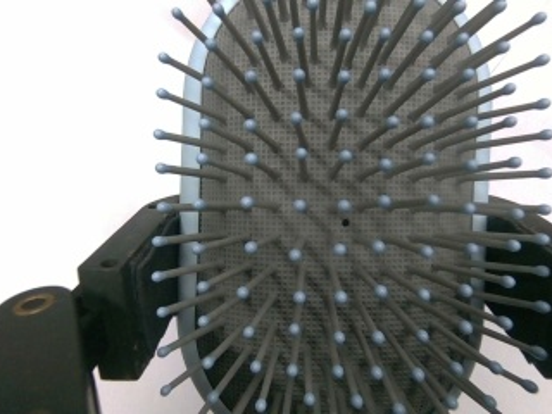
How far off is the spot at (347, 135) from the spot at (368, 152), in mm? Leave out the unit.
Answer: 6
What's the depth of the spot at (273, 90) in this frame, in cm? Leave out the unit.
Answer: 8.0
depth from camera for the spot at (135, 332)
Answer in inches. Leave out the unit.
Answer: 2.7
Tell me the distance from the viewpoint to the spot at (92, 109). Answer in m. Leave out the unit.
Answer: 0.210
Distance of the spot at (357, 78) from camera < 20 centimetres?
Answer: yes
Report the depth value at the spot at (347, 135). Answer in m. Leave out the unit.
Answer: 0.080
